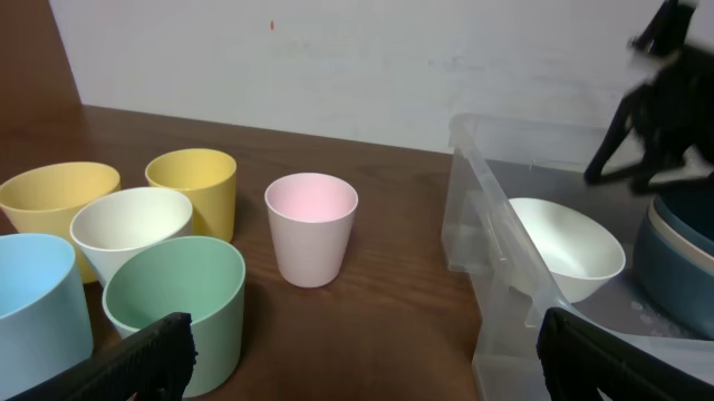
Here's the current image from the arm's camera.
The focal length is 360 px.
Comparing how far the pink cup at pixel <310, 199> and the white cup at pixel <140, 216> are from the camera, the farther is the pink cup.
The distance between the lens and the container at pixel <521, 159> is 0.38 m.
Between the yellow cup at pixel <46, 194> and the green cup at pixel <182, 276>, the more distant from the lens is the yellow cup.
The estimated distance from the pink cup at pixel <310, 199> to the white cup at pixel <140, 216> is 0.14 m.
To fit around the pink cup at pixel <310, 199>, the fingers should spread 0.07 m.
